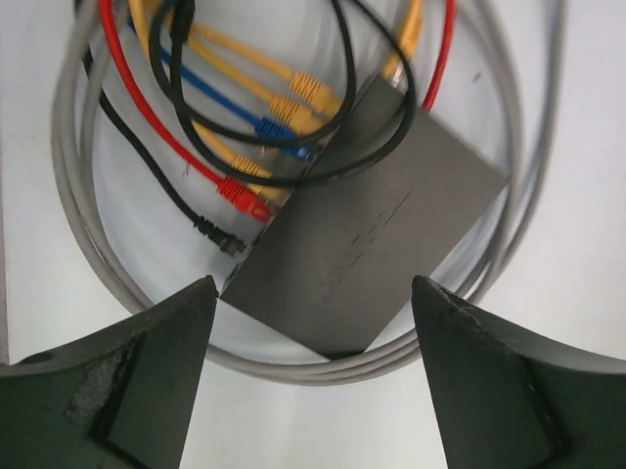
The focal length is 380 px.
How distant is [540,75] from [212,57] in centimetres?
20.1

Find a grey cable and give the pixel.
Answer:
(68, 196)

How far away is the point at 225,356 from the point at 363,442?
143mm

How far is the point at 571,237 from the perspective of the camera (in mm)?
275

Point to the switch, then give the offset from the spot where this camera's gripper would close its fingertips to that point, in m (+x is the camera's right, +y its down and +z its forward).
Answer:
[364, 239], offset (0.030, -0.016, 0.079)

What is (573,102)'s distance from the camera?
0.809 feet

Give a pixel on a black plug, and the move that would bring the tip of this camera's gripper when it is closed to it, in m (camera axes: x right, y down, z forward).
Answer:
[221,236], offset (-0.057, -0.018, 0.087)

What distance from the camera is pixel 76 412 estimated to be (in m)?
0.06

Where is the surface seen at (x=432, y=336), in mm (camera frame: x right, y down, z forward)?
(37, 32, 122)

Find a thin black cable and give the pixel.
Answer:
[409,110]

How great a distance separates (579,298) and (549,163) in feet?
0.37

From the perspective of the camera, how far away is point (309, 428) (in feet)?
0.97

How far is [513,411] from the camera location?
0.07 metres

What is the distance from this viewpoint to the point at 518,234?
0.26m

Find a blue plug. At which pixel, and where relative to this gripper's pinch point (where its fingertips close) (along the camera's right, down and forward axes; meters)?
(279,129), offset (-0.020, -0.081, 0.073)

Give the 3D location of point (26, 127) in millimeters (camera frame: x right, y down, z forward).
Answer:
(-164, -62, 214)

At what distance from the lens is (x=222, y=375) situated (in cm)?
27.3

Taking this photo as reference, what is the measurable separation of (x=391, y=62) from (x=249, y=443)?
0.29m

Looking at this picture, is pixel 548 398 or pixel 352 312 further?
pixel 352 312

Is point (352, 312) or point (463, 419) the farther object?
point (352, 312)

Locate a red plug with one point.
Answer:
[242,194]

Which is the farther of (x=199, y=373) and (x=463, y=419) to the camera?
(x=199, y=373)

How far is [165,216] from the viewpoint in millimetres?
237
